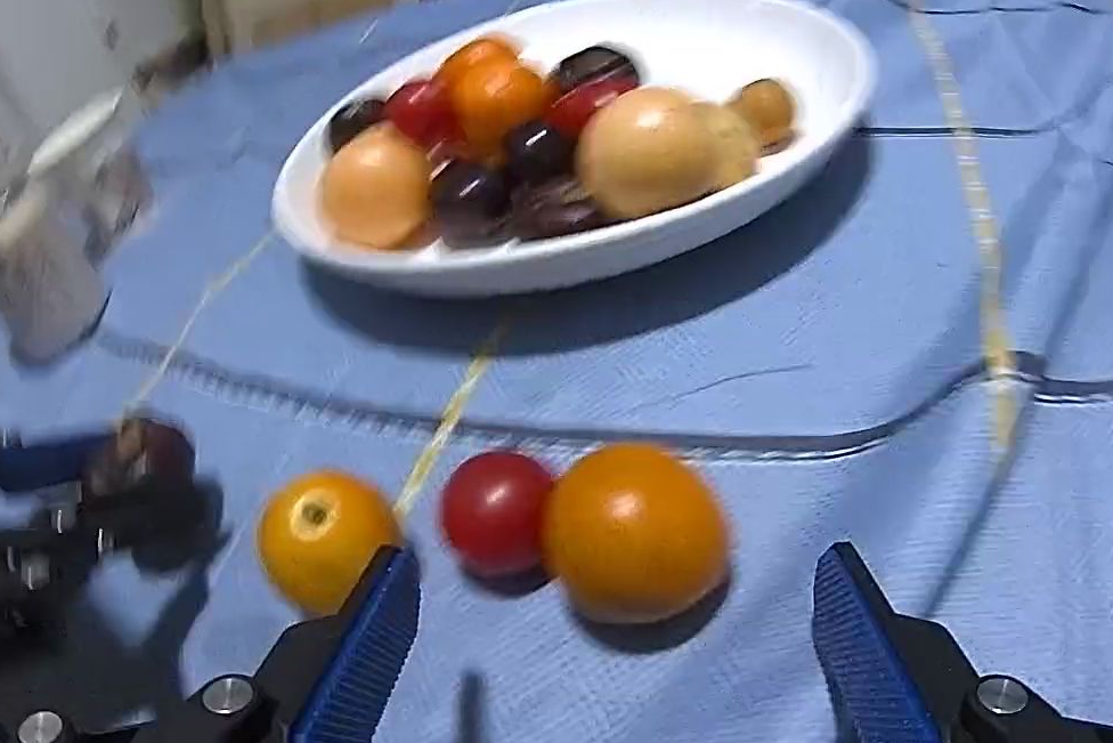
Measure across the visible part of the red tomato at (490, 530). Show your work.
Actual size: about 3.1 cm
Edges: (483, 582), (502, 450)
Size in the image = sqrt((502 - 483)^2 + (582 - 450)^2) = 133 px
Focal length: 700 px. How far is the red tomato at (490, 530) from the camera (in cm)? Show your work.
Depth = focal length * actual size / size in the image = 700 * 3.1 / 133 = 16.3 cm
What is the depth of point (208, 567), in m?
0.183
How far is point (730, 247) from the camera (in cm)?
23.6
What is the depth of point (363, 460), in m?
0.201
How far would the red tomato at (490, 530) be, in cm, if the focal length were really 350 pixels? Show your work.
Depth = focal length * actual size / size in the image = 350 * 3.1 / 133 = 8.2 cm
